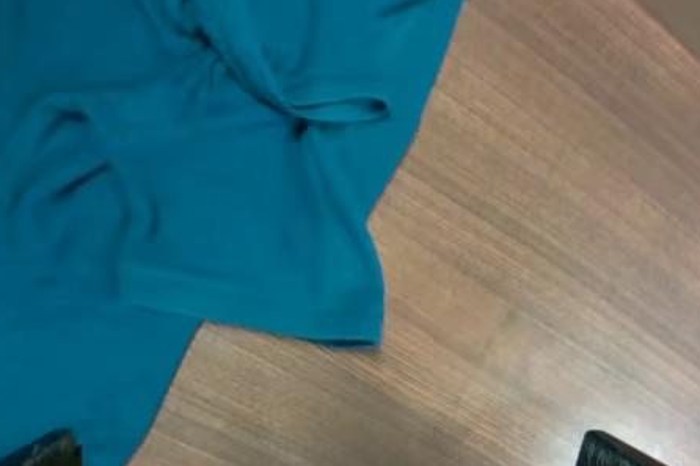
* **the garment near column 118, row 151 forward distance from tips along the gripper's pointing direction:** 218 millimeters
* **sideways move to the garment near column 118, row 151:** Left by 122 millimeters
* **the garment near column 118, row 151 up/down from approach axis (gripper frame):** Up by 9 millimeters
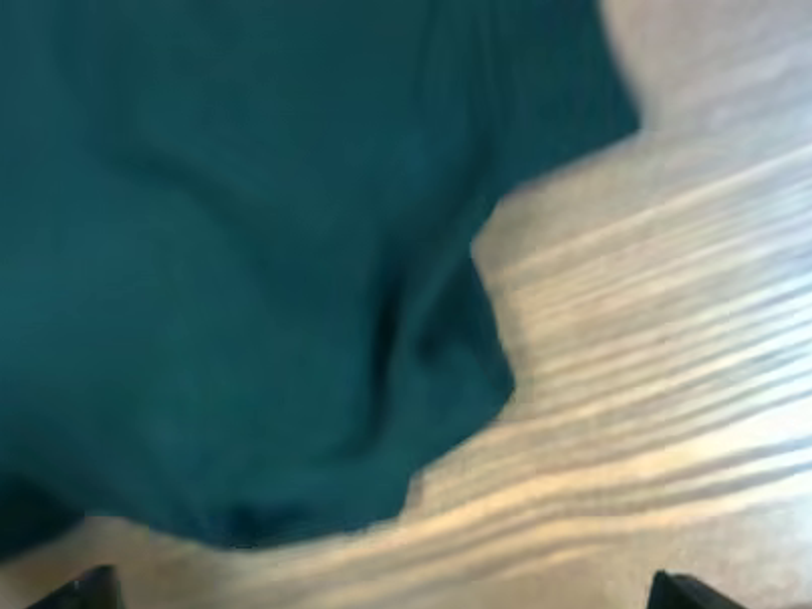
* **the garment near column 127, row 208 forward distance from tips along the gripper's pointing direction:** 252 millimeters
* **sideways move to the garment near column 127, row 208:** Left by 137 millimeters
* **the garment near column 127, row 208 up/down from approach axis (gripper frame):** Up by 6 millimeters
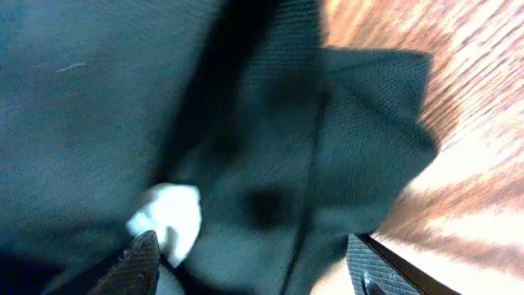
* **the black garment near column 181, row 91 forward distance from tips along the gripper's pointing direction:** 15 millimeters
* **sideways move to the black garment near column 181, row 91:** Left by 26 millimeters
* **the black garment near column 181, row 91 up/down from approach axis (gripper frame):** Up by 51 millimeters
